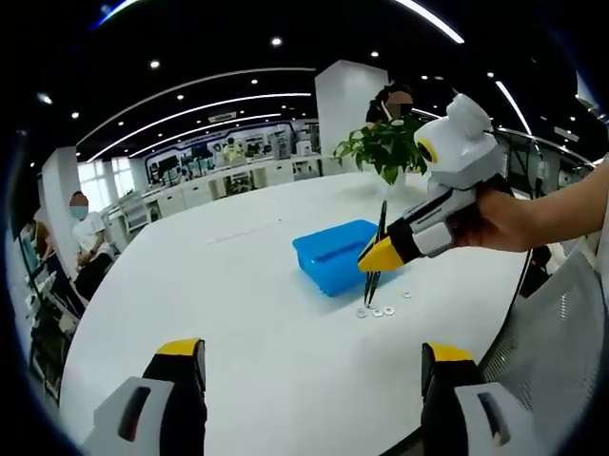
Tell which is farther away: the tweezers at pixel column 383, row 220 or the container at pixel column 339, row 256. the container
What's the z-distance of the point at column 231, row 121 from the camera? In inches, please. approx. 171.1 inches
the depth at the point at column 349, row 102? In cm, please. approx. 234.9 centimeters
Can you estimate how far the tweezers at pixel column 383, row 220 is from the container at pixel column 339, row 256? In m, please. approx. 0.203 meters
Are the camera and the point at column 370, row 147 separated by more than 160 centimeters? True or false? false
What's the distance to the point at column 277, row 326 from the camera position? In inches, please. approx. 10.3 inches
